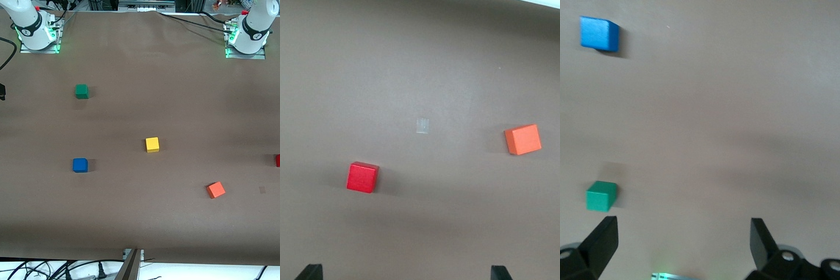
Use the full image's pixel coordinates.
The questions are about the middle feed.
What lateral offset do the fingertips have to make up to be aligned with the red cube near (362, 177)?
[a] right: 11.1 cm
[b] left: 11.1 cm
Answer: [b]
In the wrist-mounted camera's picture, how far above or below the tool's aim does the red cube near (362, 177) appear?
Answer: up: 0.4 cm
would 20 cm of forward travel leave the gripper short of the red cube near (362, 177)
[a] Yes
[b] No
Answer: [a]
